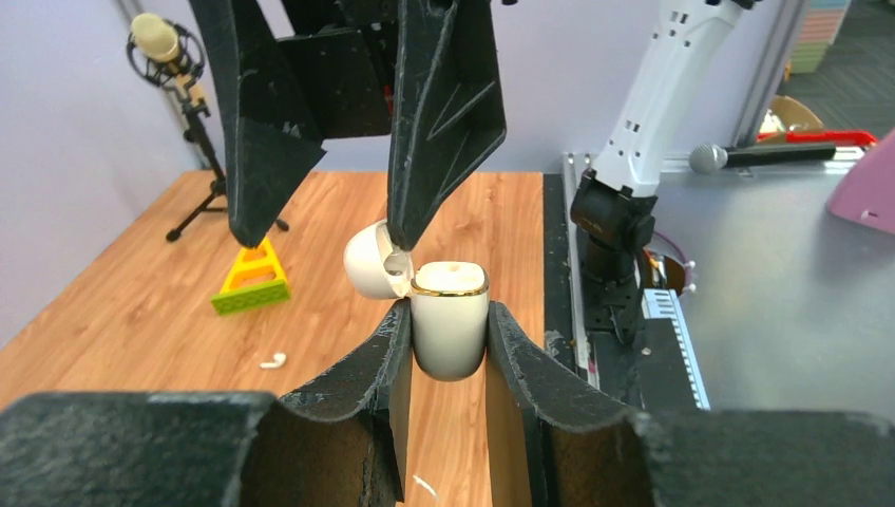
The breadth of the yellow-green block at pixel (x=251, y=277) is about 0.098 m.
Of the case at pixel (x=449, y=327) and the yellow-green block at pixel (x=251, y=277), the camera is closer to the case.
